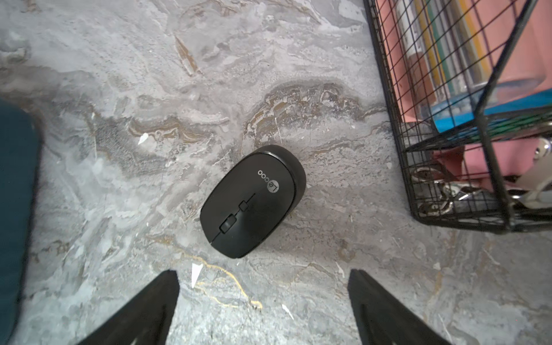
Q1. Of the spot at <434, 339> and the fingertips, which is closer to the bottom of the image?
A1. The spot at <434, 339>.

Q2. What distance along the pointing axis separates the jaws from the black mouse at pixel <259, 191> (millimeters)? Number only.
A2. 64

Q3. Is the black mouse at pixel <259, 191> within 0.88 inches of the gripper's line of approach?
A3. Yes.

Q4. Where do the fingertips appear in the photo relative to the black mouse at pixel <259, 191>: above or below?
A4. Below.

